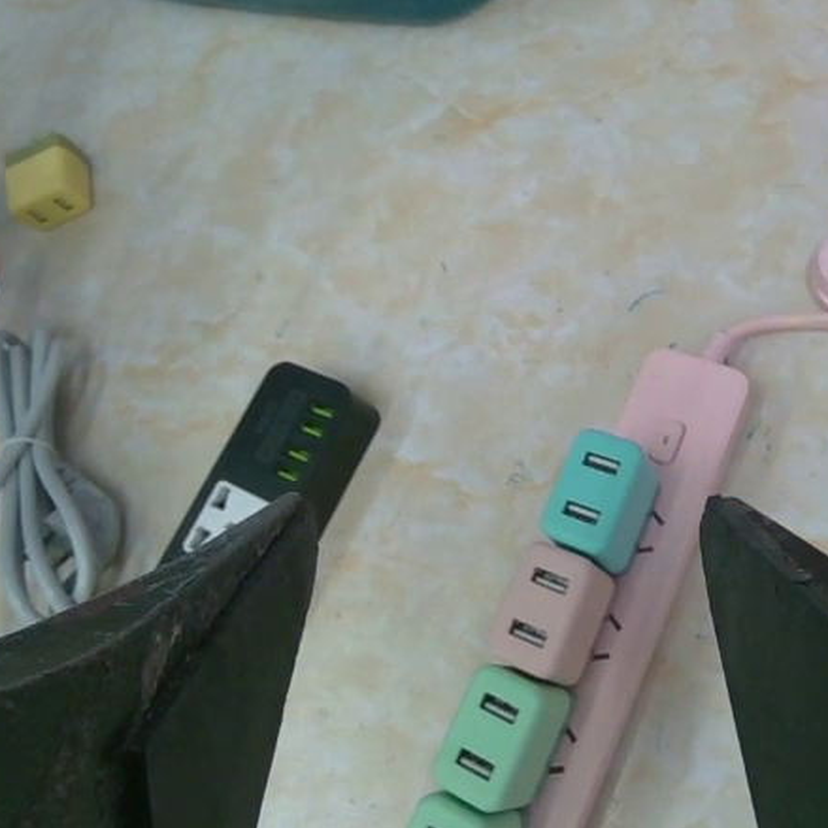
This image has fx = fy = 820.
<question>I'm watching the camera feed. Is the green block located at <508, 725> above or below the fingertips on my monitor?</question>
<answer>Below.</answer>
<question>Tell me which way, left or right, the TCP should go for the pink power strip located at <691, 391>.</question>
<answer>Right.</answer>
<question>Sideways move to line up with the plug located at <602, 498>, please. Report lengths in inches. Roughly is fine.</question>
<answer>Right: 1 in.</answer>
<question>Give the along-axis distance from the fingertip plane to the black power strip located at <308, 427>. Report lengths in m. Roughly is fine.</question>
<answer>0.14 m.</answer>
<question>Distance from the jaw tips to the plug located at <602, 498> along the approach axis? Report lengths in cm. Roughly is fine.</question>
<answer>7 cm.</answer>
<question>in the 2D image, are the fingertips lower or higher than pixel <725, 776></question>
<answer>Higher.</answer>
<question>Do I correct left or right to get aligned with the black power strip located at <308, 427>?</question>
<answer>Left.</answer>
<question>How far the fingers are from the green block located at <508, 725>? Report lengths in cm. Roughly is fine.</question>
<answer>13 cm.</answer>
